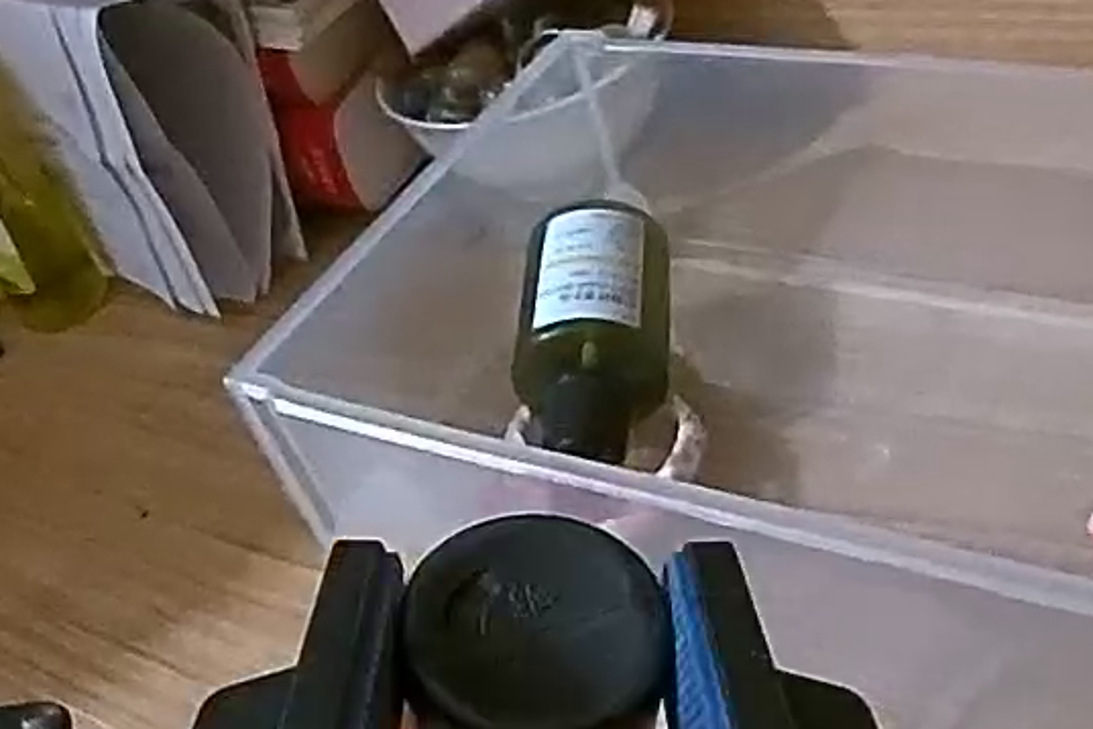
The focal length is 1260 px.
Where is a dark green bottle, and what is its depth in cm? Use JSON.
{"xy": [593, 296], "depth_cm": 32.5}
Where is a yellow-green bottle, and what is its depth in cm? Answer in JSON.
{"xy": [15, 204], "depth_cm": 47.1}
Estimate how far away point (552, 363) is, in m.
0.321
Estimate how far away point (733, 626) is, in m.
0.105
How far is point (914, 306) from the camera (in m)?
0.358
